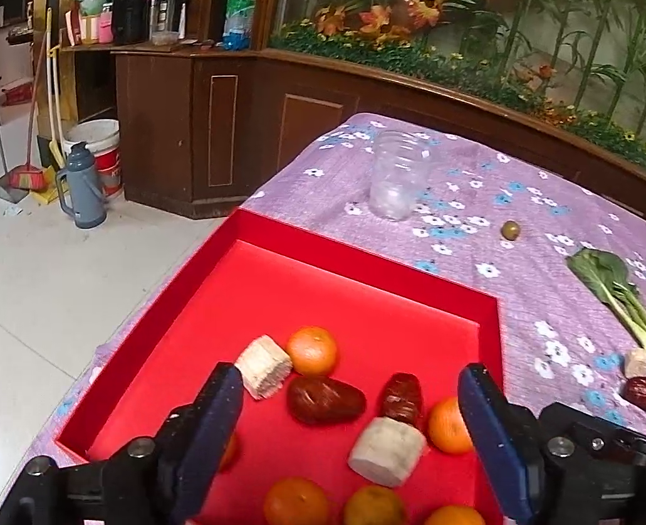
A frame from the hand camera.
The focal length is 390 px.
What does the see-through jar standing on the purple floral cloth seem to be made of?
Clear plastic or glass
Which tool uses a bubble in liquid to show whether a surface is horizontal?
A spirit level
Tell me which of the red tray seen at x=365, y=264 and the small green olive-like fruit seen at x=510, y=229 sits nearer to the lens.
The red tray
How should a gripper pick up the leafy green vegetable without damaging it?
Gently, by the firm stalks
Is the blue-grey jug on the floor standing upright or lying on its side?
The jug is standing upright.
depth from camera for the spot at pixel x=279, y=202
15.9 inches
